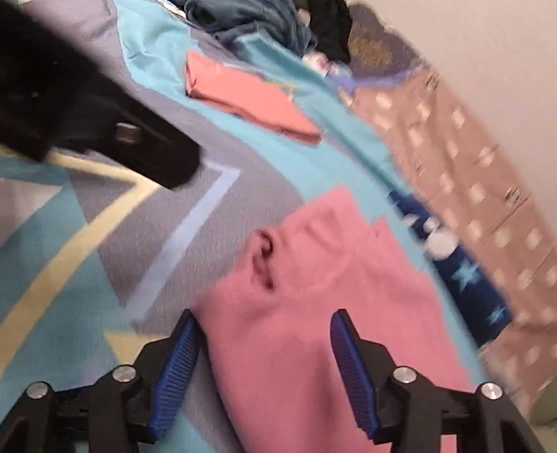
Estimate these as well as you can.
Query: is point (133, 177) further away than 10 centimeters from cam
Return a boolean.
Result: True
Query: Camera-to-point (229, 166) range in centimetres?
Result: 20.8
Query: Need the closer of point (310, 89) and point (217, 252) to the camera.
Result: point (217, 252)
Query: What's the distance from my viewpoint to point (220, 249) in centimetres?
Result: 15.3
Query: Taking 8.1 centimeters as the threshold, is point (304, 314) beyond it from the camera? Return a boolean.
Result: True
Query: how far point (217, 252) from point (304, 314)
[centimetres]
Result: 5.2
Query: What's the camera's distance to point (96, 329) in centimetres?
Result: 8.9
